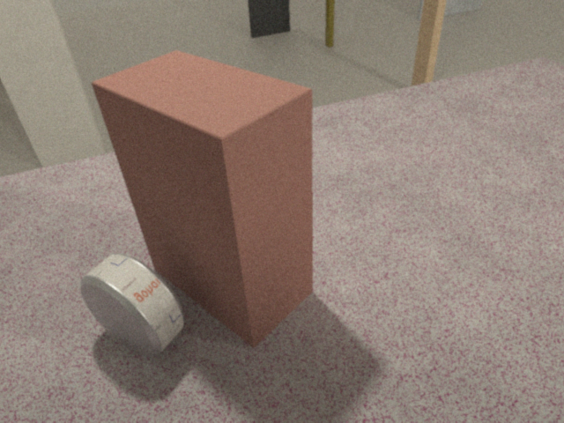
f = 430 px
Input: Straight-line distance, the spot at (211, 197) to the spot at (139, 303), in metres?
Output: 0.10
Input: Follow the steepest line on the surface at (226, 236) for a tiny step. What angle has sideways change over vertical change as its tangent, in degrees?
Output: 0
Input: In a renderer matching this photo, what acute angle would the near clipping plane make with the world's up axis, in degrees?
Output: 39
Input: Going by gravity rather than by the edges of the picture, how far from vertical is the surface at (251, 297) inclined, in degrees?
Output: 0
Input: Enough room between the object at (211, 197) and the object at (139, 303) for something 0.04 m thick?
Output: No
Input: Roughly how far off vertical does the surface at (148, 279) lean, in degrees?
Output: 57
